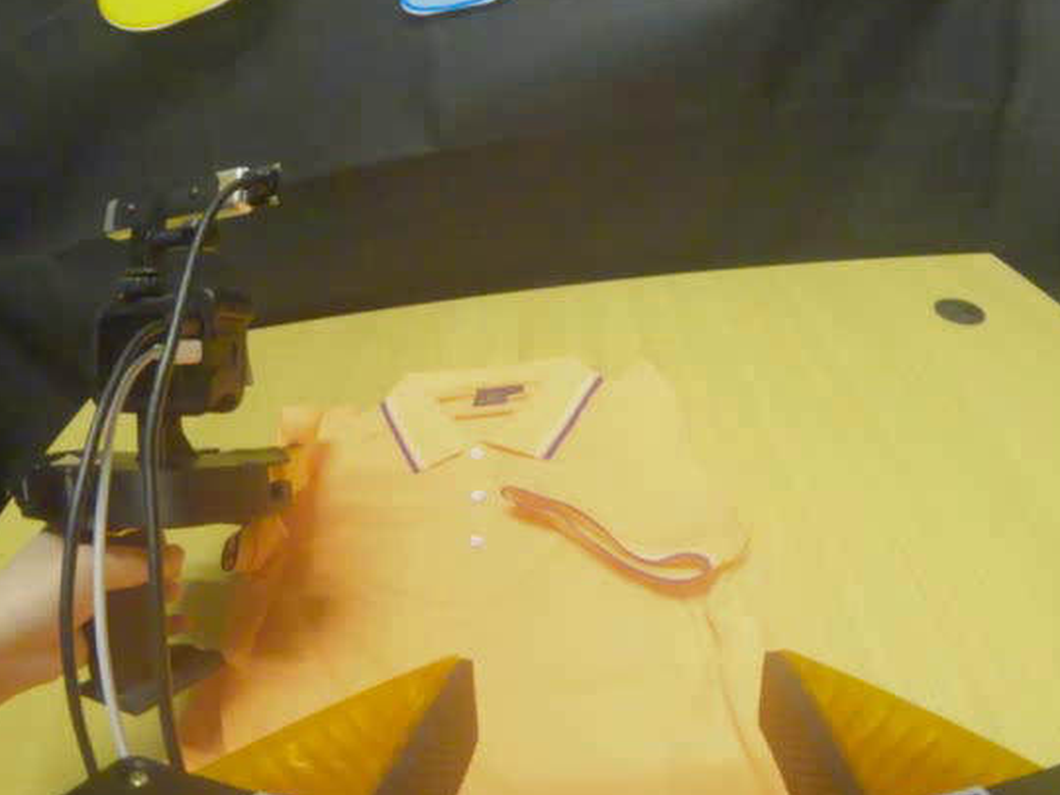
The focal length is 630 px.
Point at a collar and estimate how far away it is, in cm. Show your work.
Location: (538, 393)
Opposite edges: (389, 425), (586, 404)
Apparent size = √((586 - 389)² + (425 - 404)²) = 198 px
Physical size ≈ 15.3 cm
Depth = focal length × physical size / apparent size = 630 × 15.3 / 198 = 48.7 cm
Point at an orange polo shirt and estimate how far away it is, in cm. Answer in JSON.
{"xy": [503, 534], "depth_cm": 36.5}
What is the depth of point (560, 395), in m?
0.472
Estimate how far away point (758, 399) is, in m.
0.469
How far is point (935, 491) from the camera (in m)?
0.373
